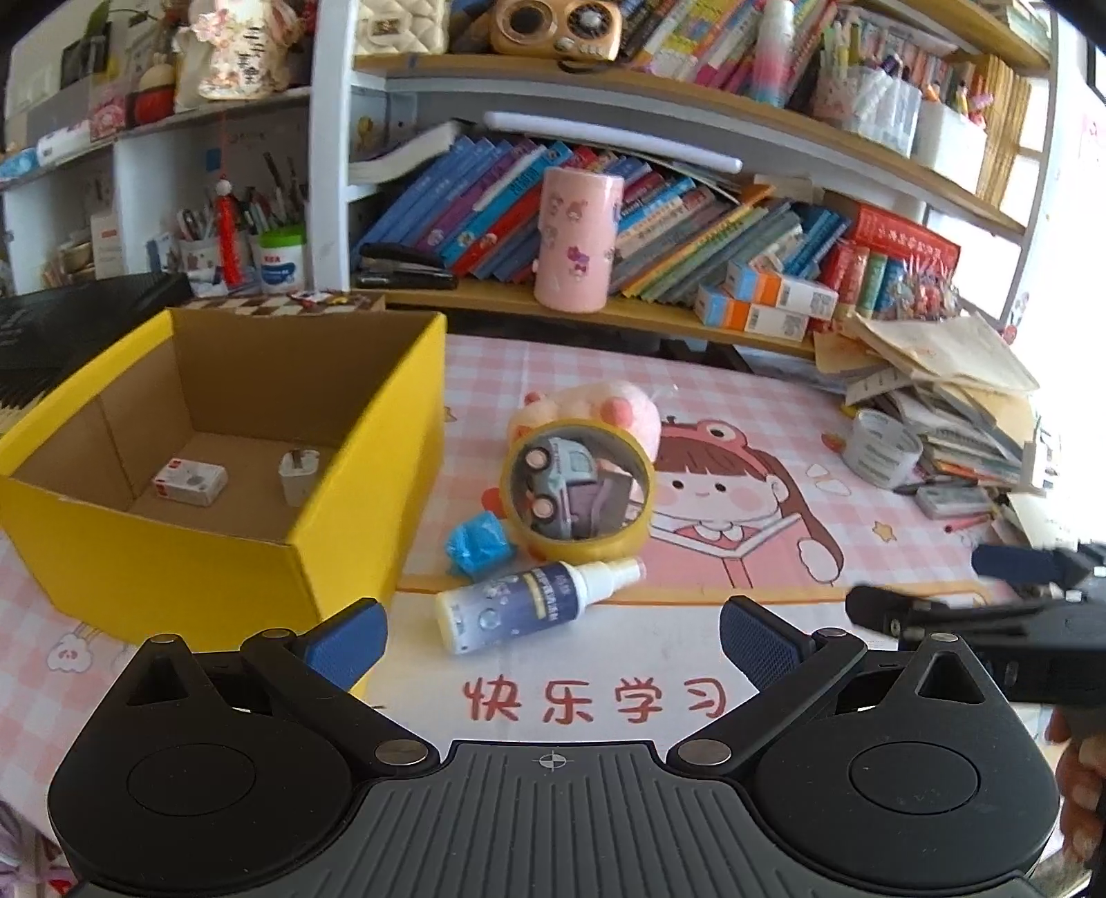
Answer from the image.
[request] If this photo were printed on thin paper and viewed through the back against a light, would the toy car appear to the left or right of the white charger plug?
[reply] Left.
[request] Would a person facing the camera need to reach to their right to get the white charger plug?
[reply] Yes.
[request] Measuring sideways from the yellow cardboard box located at (359,498), which edge of the frame, right or left, could a ruler reach only in the longest distance?
[reply] Right.
[request] If this image were projected onto a see-through screen, is the yellow cardboard box located at (359,498) on the right or left for viewers behind the screen?
[reply] Right.
[request] Suppose the photo is turned upside down. Does the pink plush end up nearer the bottom than the small spray bottle located at (536,599)?
[reply] Yes.
